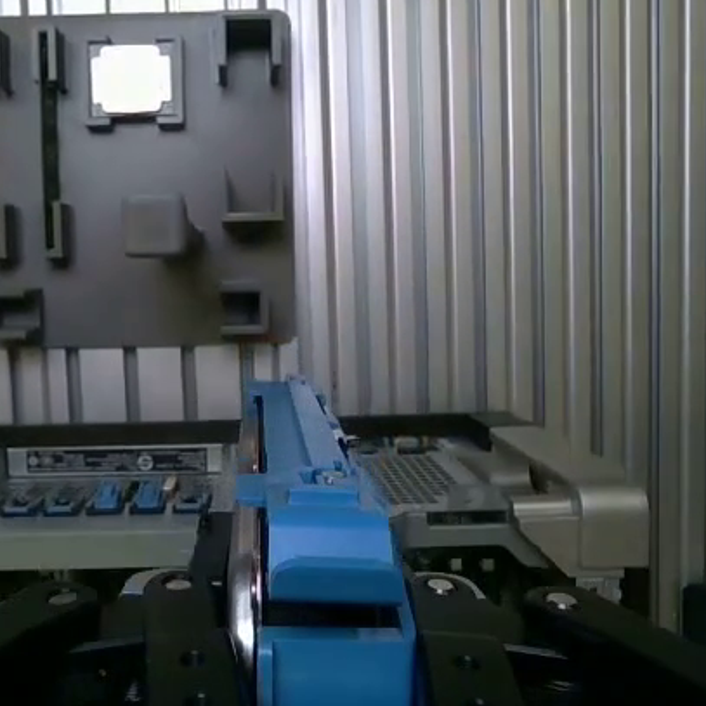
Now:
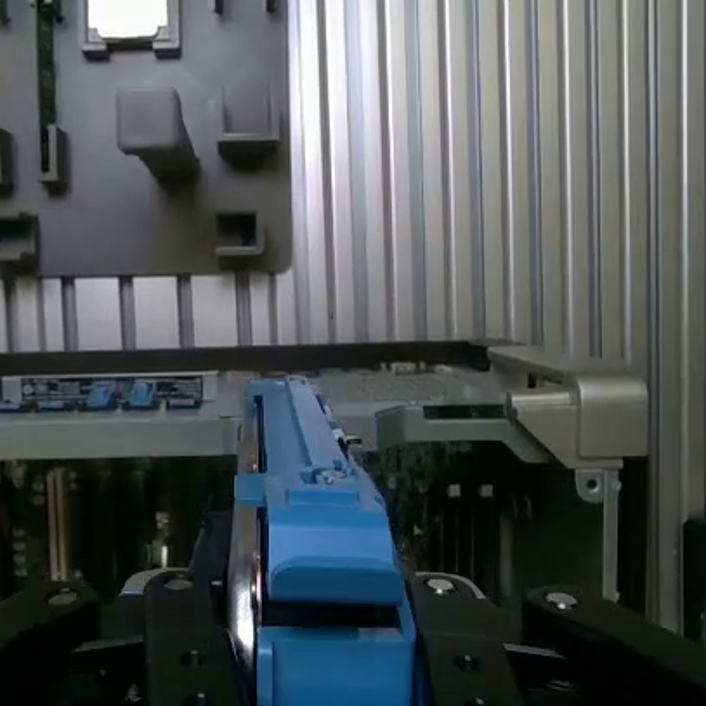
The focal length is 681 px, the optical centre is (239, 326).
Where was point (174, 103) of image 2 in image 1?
[179, 209]
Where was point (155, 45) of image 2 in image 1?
[158, 120]
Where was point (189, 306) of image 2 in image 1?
[193, 374]
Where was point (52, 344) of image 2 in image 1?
[57, 412]
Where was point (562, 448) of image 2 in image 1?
[563, 558]
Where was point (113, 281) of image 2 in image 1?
[117, 351]
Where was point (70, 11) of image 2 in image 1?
[74, 83]
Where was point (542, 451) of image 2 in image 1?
[543, 558]
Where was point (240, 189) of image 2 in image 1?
[244, 264]
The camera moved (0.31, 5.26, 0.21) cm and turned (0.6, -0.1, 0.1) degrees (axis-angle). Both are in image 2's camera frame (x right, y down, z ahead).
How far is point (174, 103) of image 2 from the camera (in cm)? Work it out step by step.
Same point in image 1: (179, 209)
Lens distortion: small
With the camera's turn undone = (179, 209) rotated by (-0.6, 0.1, -0.1) degrees = (180, 216)
Parallax in y = 216 - 103 = 113 px
Pixels from centre = 216 - 326 = -110 px
Depth = (focal length * move down - pixels from centre * move ahead) / parallax = (681 * 5.26 - (-110) * 0.21) / 113 = (3582.06 - (-23.1)) / 113 = 3605.16 / 113 = 31.9 cm
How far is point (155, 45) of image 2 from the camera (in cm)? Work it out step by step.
Same point in image 1: (158, 120)
Lens distortion: small
With the camera's turn undone = (158, 120) rotated by (-0.6, 0.1, -0.1) degrees = (159, 128)
Parallax in y = 128 - 45 = 83 px
Pixels from centre = 128 - 326 = -198 px
Depth = (focal length * move down - pixels from centre * move ahead) / parallax = (681 * 5.26 - (-198) * 0.21) / 83 = (3582.06 - (-41.58)) / 83 = 3623.64 / 83 = 43.7 cm
